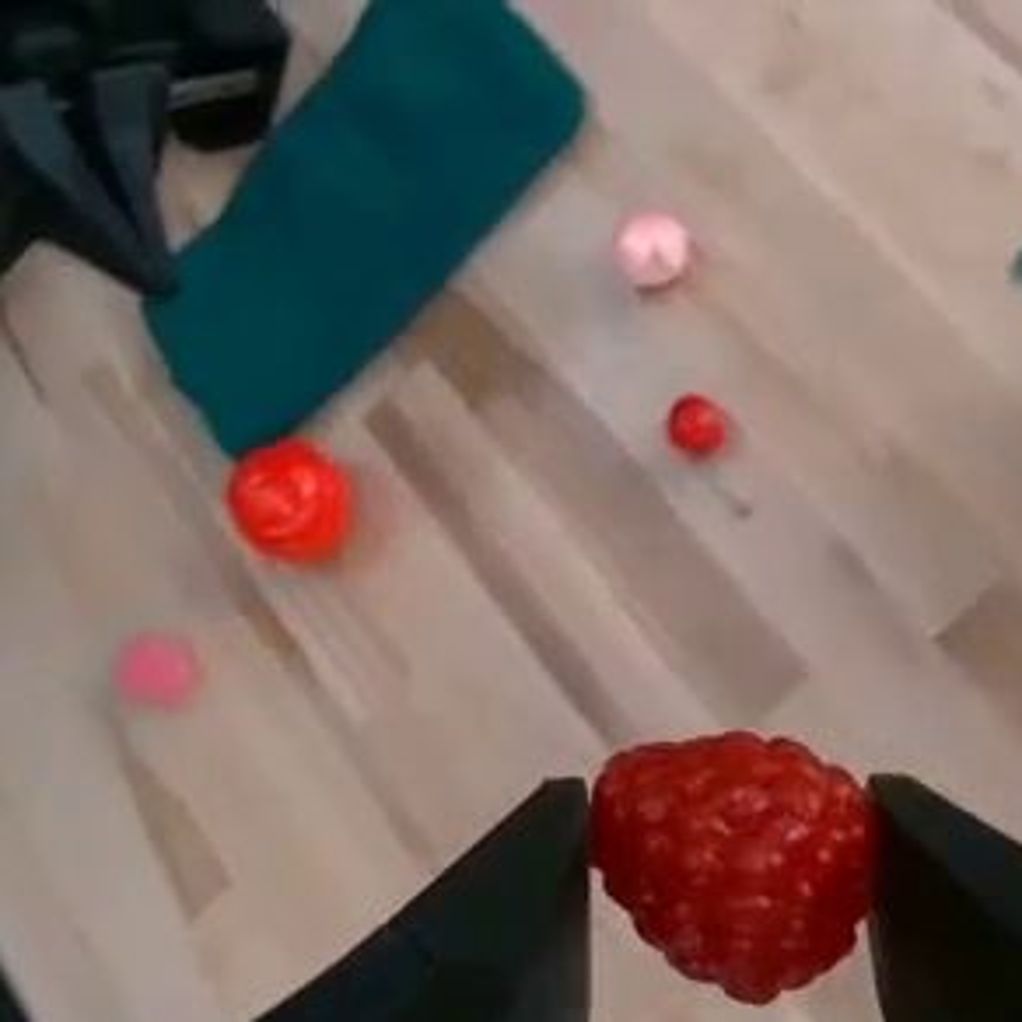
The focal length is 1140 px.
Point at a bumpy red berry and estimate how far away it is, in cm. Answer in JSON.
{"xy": [733, 859], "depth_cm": 9.5}
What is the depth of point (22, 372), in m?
0.587
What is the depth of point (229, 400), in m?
0.536
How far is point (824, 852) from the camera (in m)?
0.097
